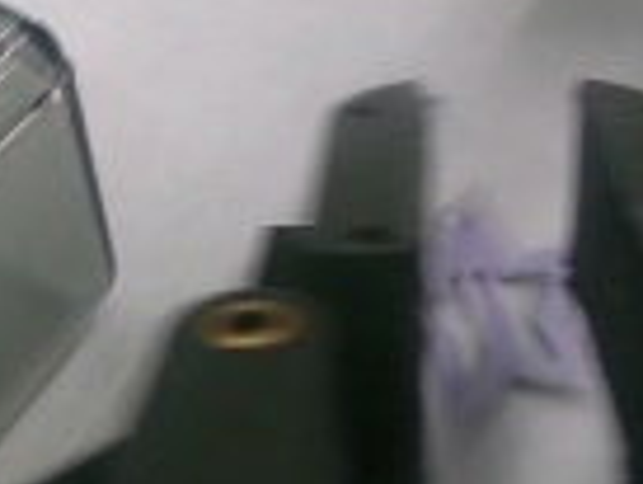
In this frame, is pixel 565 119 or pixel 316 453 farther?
pixel 565 119

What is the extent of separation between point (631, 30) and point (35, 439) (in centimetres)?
10.6

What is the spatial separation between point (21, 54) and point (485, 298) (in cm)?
6.5

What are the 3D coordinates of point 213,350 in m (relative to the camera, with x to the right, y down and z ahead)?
(-0.007, 0.007, 0.069)

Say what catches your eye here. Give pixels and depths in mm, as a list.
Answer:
- small purple scrap (499, 312): 129 mm

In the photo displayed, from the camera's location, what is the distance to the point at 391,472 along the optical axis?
75mm

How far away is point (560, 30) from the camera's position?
0.158 m

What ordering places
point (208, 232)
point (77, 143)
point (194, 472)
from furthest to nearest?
1. point (208, 232)
2. point (77, 143)
3. point (194, 472)

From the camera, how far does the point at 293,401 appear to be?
0.209 ft

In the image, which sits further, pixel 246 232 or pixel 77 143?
pixel 246 232

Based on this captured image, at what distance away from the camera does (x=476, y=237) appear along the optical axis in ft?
0.445

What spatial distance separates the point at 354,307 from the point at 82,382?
0.193 feet

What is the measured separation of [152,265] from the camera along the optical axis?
0.437ft

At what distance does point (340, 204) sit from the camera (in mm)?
82

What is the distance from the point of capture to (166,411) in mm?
64

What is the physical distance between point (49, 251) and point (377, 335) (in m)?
0.050

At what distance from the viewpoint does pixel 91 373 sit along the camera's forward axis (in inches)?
4.91

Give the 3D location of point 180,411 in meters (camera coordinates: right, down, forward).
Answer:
(-0.008, 0.010, 0.064)
